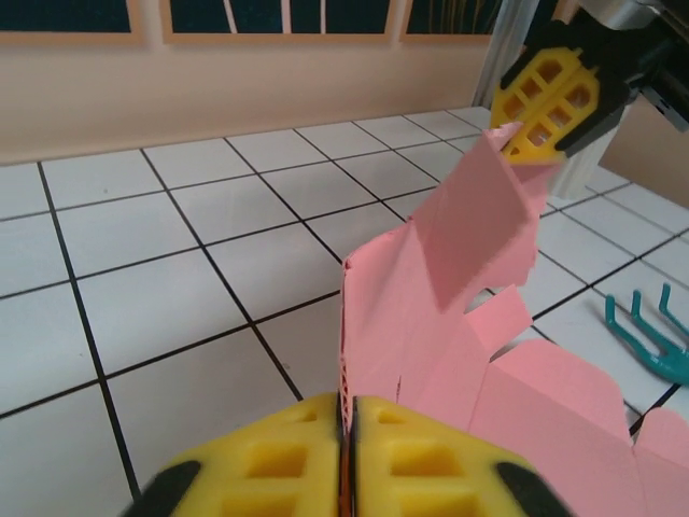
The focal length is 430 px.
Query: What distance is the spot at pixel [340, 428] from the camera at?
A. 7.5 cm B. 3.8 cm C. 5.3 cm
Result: A
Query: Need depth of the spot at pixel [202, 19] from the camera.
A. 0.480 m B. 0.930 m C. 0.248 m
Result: A
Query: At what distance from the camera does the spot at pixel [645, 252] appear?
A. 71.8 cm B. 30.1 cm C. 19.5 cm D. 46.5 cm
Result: D
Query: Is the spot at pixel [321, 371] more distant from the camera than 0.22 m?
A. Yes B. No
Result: A
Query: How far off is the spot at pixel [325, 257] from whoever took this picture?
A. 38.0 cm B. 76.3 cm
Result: A
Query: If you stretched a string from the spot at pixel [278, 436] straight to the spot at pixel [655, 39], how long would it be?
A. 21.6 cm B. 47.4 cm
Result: A
